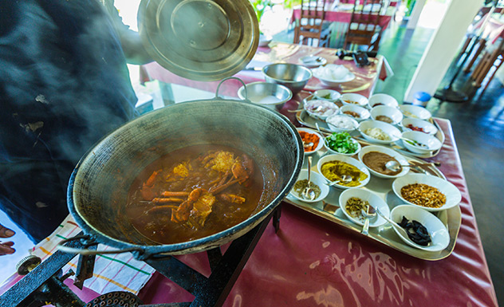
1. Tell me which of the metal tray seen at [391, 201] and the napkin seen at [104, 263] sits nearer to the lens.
The napkin, by the look of it.
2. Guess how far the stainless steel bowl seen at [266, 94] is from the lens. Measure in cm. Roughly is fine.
Approximately 78 centimetres.
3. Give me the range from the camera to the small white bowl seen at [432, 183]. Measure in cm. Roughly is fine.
50 centimetres, roughly.
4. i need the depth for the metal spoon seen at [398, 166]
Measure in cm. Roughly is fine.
It's about 54 centimetres away.
